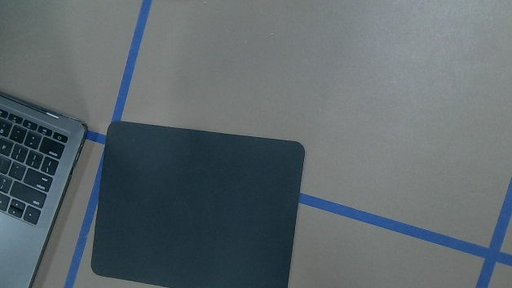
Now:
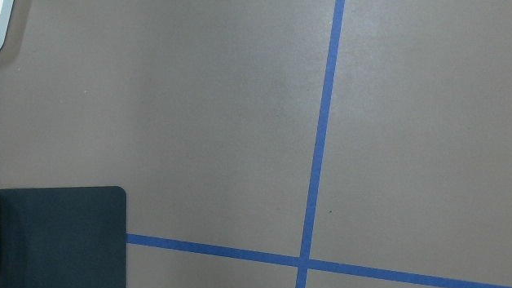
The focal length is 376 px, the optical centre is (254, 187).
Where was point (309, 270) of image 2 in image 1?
[497, 264]
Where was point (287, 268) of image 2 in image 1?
[472, 258]
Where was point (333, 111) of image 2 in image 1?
out of view
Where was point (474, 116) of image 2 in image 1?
out of view
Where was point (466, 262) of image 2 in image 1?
out of view
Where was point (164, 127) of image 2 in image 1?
[355, 84]
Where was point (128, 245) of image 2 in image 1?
[300, 204]
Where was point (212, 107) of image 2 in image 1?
[413, 67]
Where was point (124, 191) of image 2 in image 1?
[303, 148]
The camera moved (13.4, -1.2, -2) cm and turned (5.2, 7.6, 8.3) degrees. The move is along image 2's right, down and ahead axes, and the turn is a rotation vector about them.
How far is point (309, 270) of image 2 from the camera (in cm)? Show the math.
In image 1: (497, 264)
Lens distortion: small
With the camera's turn undone = (497, 264) rotated by (-5.2, -7.6, -8.3) degrees = (445, 262)
Parallax in x = 445 − 309 = 136 px
Pixels from centre = 445 − 254 = 191 px
Depth = (focal length × move right − pixels from centre × move ahead) ÷ parallax = (376 × 13.4 − 191 × (-2)) ÷ 136 = (5038.4 − (-382)) ÷ 136 = 5420.4 ÷ 136 = 39.9 cm
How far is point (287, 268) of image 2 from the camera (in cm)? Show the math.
In image 1: (472, 258)
Lens distortion: small
With the camera's turn undone = (472, 258) rotated by (-5.2, -7.6, -8.3) degrees = (423, 261)
Parallax in x = 423 − 287 = 136 px
Pixels from centre = 423 − 254 = 169 px
Depth = (focal length × move right − pixels from centre × move ahead) ÷ parallax = (376 × 13.4 − 169 × (-2)) ÷ 136 = (5038.4 − (-338)) ÷ 136 = 5376.4 ÷ 136 = 39.5 cm
